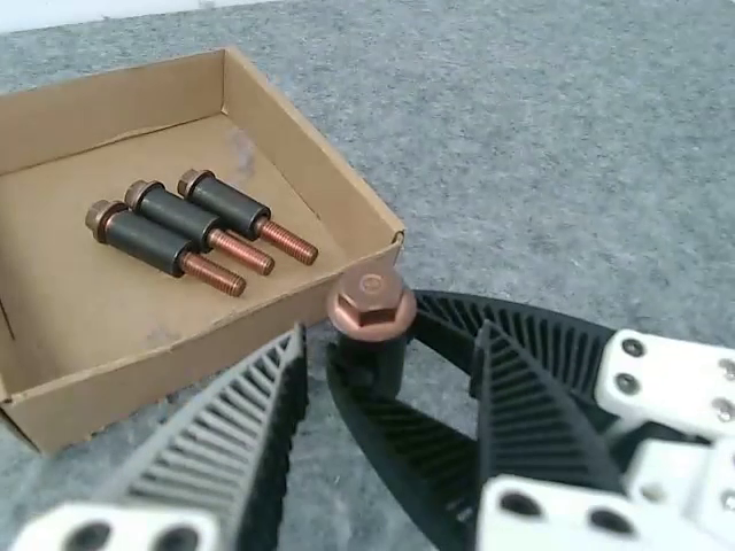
The black cylindrical sleeve @ (376,365) has a depth from the camera of 12.7 cm.
In the real scene, the surface at (549,26) and the black cylindrical sleeve @ (376,365) are separated by 42.6 cm, point to point.
The range from the camera to the surface at (469,215) is 29.2 cm.
